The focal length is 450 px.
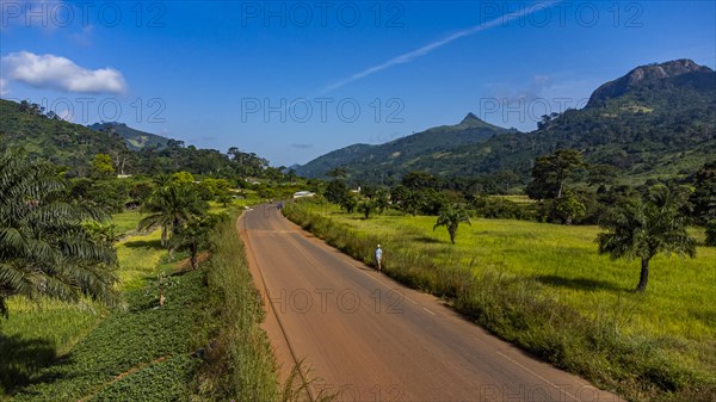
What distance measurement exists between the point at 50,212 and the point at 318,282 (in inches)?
492

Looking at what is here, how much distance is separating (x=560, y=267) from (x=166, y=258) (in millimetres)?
31060

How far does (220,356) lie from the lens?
1042 cm

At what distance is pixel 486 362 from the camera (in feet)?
37.5

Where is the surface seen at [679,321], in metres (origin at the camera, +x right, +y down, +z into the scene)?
(11.48, 4.30, 15.98)

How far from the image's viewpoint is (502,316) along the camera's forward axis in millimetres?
13781

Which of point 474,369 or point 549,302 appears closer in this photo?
point 474,369

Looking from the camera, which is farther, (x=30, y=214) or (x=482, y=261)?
(x=482, y=261)

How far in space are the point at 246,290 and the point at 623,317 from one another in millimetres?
13109

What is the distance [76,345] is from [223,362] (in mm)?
11179

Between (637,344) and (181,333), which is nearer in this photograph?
(637,344)

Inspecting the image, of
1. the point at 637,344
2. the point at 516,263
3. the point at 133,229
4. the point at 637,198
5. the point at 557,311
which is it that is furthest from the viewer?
the point at 133,229

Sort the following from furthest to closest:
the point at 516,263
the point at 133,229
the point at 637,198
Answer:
the point at 133,229 > the point at 516,263 > the point at 637,198

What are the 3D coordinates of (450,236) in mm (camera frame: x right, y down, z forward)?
(9119, 3530, 44156)

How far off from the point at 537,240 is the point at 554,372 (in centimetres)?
3454

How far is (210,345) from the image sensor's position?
38.5 feet

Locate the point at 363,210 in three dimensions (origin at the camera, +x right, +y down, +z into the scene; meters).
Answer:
(0.92, 1.63, 76.50)

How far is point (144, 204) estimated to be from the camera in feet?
141

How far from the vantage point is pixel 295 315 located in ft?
52.2

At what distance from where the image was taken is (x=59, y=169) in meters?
13.3

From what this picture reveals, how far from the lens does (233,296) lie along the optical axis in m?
14.0

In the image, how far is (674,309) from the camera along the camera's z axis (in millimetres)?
18016

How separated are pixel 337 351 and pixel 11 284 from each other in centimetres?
815
